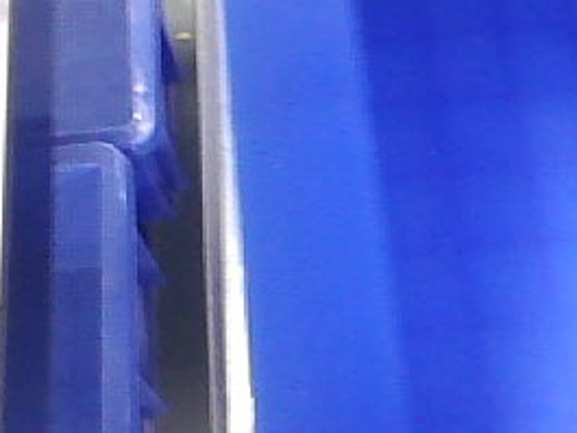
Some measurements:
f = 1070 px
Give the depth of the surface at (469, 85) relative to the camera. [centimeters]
About 29.6 centimeters
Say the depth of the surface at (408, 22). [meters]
About 0.305 meters
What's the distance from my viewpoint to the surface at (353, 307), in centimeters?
About 15.9 centimeters
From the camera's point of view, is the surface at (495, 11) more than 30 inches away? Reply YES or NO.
NO
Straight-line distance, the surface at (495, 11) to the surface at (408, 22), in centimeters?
About 2.5 centimeters
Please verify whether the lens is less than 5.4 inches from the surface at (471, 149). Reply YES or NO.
NO
